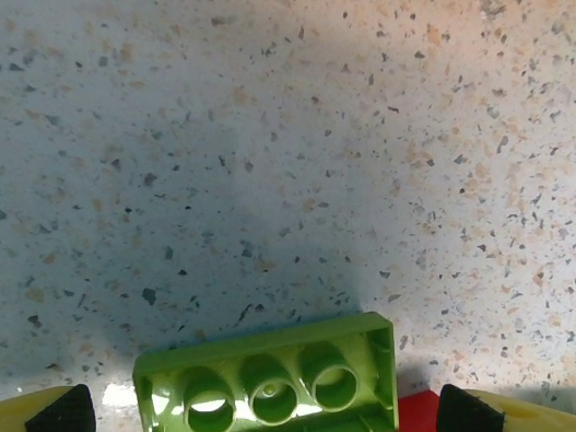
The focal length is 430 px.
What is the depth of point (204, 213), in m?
0.106
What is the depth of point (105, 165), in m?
0.100
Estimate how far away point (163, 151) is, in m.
0.101
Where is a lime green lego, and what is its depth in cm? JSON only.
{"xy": [242, 404], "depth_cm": 10.8}
